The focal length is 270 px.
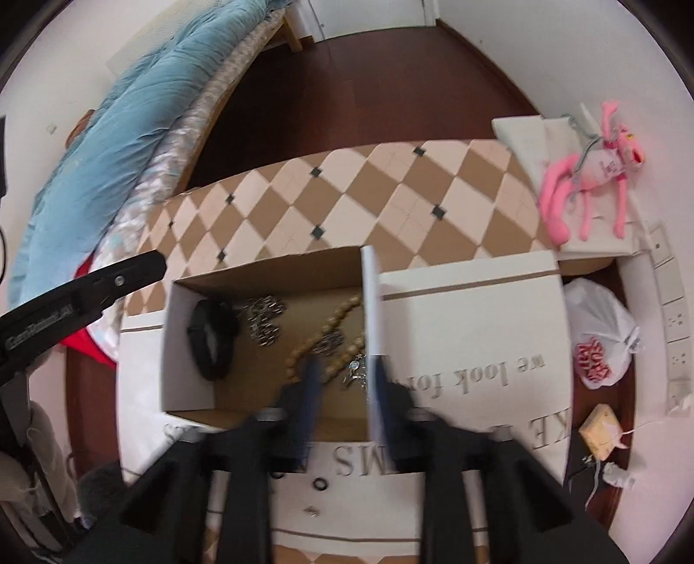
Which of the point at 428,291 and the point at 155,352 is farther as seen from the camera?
the point at 155,352

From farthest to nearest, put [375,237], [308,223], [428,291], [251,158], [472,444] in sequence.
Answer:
[251,158]
[308,223]
[375,237]
[428,291]
[472,444]

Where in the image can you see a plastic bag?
[603, 333]

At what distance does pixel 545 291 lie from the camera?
0.195 m

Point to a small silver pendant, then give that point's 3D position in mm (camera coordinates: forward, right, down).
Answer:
[355, 373], at (217, 9, 65)

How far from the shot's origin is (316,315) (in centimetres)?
24.1

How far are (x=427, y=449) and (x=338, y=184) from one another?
0.273 meters

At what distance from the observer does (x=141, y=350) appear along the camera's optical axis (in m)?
0.293

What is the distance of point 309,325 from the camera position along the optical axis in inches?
9.46

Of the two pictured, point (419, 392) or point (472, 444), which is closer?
point (472, 444)

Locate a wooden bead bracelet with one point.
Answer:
(331, 322)

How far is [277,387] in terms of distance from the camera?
9.14 inches

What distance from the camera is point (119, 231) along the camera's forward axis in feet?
1.206

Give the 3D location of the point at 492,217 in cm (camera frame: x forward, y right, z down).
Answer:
(22.6, 14.5, -7.6)

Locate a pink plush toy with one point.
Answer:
[595,174]

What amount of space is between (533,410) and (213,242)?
0.389 meters

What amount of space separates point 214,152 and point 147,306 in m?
1.177

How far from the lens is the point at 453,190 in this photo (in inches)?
9.61

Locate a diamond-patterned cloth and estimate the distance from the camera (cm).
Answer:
(368, 195), 26.6 cm

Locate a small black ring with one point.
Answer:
[319,483]

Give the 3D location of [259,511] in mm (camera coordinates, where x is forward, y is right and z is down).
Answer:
(44, -20, 50)

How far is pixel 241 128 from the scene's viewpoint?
1131 mm

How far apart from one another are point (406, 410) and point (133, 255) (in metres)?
0.526
